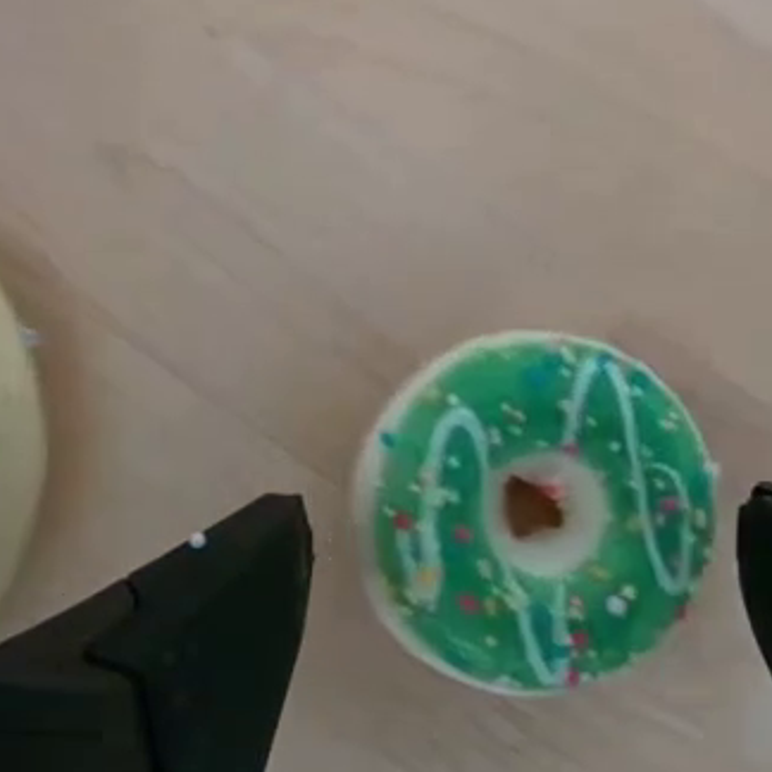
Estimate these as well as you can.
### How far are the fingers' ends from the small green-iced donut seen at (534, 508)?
around 0.3 in

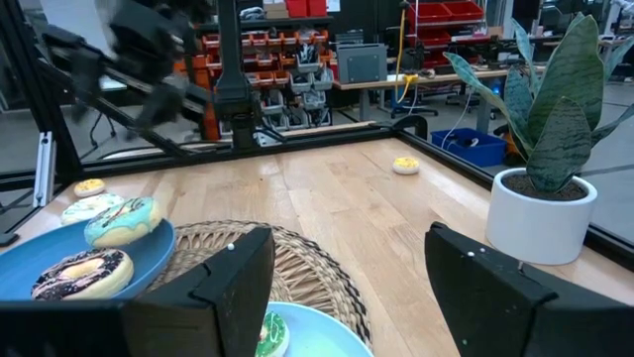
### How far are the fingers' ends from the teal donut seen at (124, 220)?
around 13.1 in

